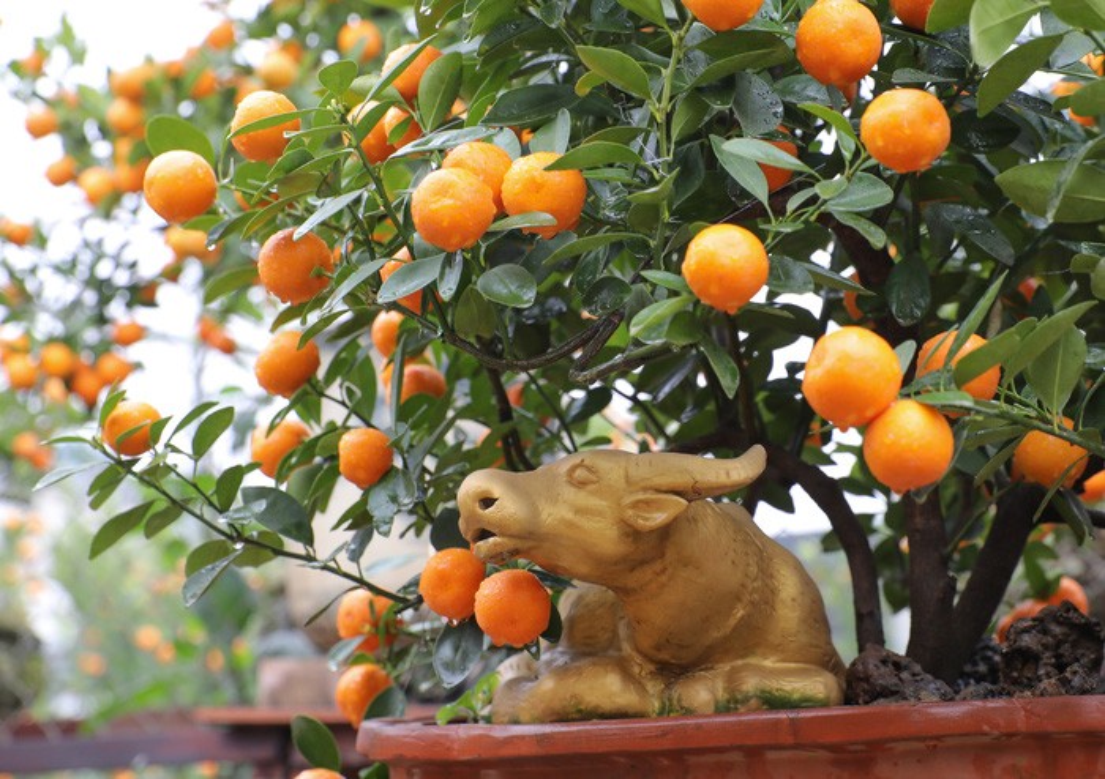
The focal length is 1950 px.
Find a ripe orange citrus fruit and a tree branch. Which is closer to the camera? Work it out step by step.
Ripe orange citrus fruit: at (851, 377), depth ≈ 77.0 cm
Tree branch: at (845, 535), depth ≈ 102.3 cm
Comparison: 77.0 < 102.3
Answer: ripe orange citrus fruit
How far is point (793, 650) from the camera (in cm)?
90.5
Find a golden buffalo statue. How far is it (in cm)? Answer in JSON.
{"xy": [654, 588], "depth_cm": 87.8}
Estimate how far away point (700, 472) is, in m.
0.850
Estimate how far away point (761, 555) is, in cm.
92.2
